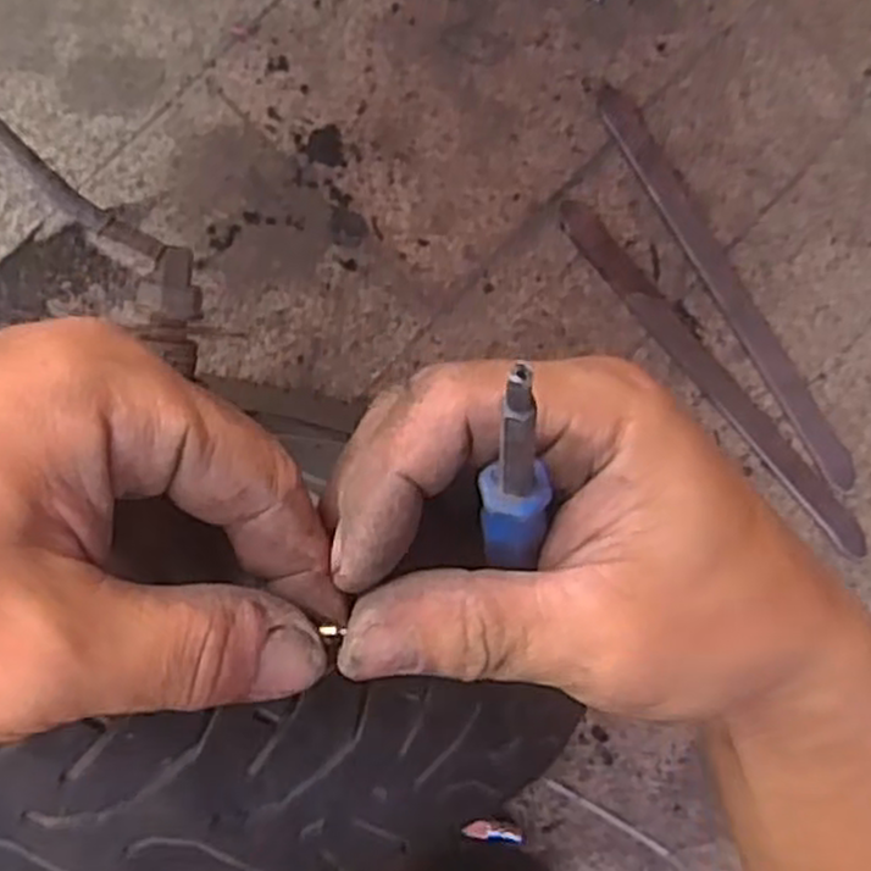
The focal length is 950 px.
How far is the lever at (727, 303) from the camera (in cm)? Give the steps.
Edge pixels: (601, 84), (853, 488)
Physical span ~ 30.3 cm
Apparent span = sqrt((853 - 601)**2 + (488 - 84)**2) = 476 px
Depth = focal length * physical span / apparent span = 950 * 30.3 / 476 = 60.5 cm
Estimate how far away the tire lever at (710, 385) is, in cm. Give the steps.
Edge pixels: (561, 204), (865, 556)
Physical span ~ 29.7 cm
Apparent span = sqrt((865 - 561)**2 + (556 - 204)**2) = 465 px
Depth = focal length * physical span / apparent span = 950 * 29.7 / 465 = 60.7 cm
